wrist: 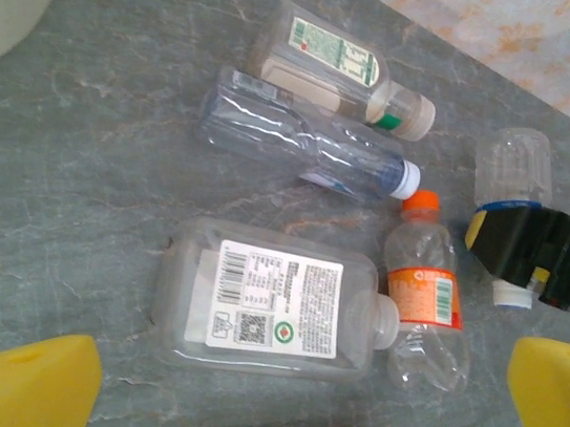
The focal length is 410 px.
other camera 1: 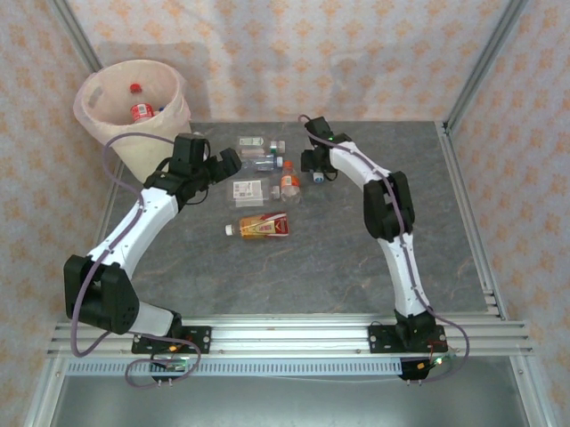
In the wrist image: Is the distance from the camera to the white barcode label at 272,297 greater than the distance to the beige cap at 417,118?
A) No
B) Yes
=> A) No
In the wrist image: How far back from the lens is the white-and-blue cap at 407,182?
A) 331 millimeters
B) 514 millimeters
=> A) 331 millimeters
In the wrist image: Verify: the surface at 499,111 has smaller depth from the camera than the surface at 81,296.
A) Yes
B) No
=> B) No
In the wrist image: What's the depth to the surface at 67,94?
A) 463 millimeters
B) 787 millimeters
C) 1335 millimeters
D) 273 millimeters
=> D) 273 millimeters
